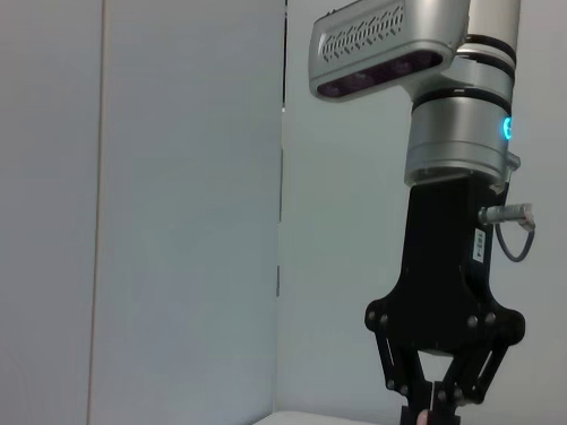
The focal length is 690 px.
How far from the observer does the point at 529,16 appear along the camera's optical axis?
891 millimetres

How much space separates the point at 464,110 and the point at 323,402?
63.5 centimetres

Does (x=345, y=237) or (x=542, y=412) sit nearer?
(x=542, y=412)

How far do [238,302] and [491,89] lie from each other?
1.738 ft

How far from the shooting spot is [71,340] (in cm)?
59.7

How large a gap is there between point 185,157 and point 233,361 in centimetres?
27.3

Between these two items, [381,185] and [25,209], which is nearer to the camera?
[25,209]

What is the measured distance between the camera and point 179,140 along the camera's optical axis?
747 millimetres

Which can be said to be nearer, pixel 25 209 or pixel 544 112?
pixel 25 209

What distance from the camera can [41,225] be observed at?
1.843 feet

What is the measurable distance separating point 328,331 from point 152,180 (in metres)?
0.379

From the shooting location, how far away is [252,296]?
2.994 feet

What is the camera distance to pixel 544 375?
865mm

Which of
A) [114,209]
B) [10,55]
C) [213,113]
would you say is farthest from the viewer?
[213,113]

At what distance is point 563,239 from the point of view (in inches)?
34.13

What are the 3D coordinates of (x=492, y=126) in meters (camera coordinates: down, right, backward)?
(-0.051, 0.124, -0.413)

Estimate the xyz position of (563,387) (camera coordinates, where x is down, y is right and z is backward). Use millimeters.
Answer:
(214, 341, -858)

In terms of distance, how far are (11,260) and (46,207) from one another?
56 mm

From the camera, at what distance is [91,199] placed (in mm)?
617

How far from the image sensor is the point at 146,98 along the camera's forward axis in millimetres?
692

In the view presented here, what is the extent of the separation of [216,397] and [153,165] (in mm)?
300

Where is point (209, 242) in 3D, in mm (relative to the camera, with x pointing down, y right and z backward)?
(35, -87, -809)

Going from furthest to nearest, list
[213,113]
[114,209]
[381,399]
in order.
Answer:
[381,399]
[213,113]
[114,209]
